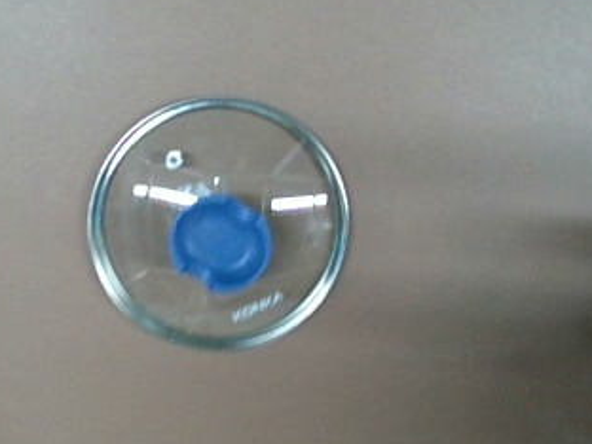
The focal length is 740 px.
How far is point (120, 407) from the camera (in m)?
0.527
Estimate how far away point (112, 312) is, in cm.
51.1
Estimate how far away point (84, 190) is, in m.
0.490
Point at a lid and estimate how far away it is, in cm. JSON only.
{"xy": [219, 203], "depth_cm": 44.4}
